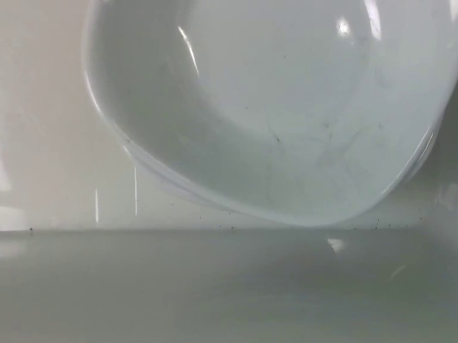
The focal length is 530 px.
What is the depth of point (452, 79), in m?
0.182
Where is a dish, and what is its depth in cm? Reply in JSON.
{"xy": [293, 118], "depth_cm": 20.3}
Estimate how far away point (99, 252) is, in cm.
24.7
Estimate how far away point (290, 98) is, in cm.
20.3
